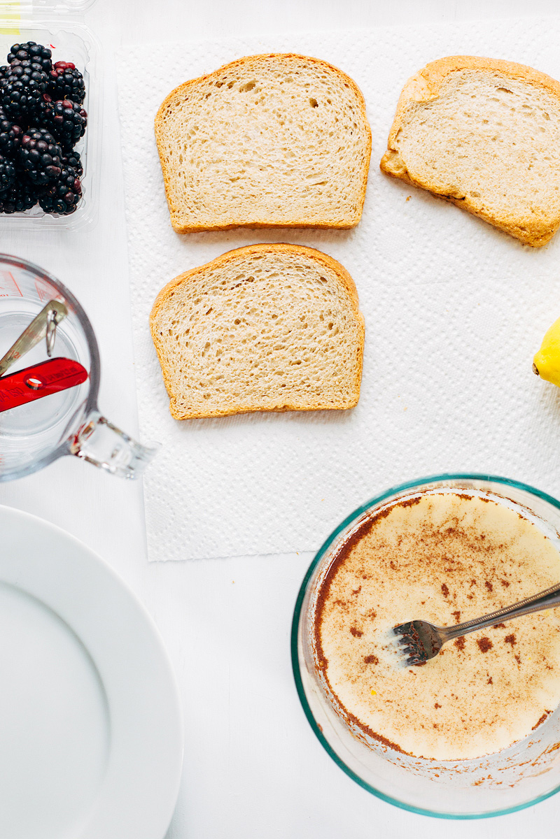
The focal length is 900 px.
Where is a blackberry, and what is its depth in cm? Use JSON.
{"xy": [39, 156], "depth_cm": 44.9}
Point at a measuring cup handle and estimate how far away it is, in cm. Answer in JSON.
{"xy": [110, 447], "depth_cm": 44.3}
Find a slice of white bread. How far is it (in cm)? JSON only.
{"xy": [264, 146], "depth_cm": 49.3}
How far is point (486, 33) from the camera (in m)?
0.502
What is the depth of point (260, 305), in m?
0.498
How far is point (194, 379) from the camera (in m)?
0.499
